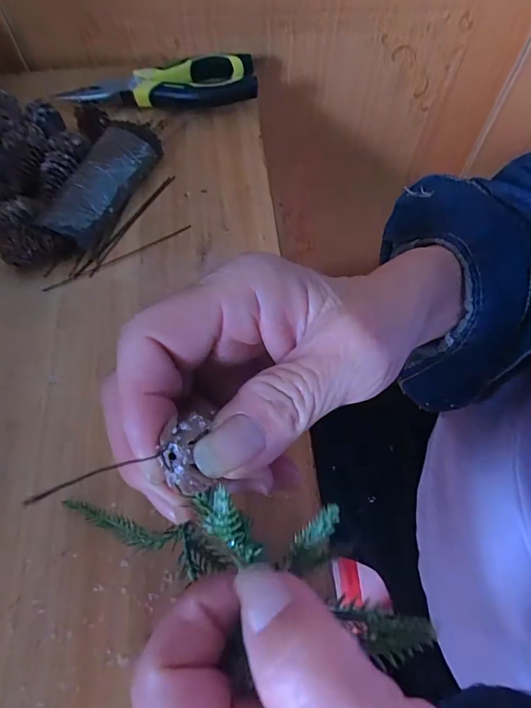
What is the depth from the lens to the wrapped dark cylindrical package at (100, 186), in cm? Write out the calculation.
Edges: (146, 127), (64, 236)
True size across the view: about 9.1 cm
Size in pixels = sqrt((146 - 64)^2 + (236 - 127)^2) = 136 px
Focal length: about 420 px
Distance = focal length * true size / size in pixels = 420 * 9.1 / 136 = 28.1 cm
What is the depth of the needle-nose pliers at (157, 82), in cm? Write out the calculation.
Edges: (55, 98), (256, 76)
True size across the view: about 16.2 cm
Size in pixels = sqrt((256 - 55)^2 + (98 - 76)^2) = 202 px
Distance = focal length * true size / size in pixels = 420 * 16.2 / 202 = 33.7 cm
